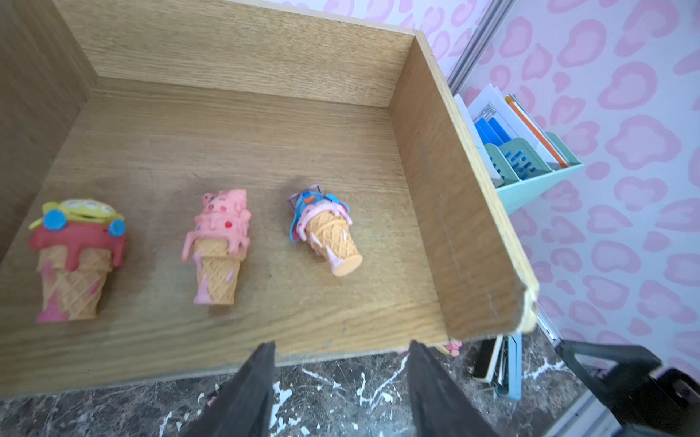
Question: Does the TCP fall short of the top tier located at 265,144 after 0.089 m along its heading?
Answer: Yes

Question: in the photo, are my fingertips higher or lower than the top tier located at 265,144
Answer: Lower

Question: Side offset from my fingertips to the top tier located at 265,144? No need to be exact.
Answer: Left 0.08 m

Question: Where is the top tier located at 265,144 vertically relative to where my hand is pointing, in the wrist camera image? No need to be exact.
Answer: Up 0.04 m

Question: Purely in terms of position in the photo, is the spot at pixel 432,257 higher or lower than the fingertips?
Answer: Higher

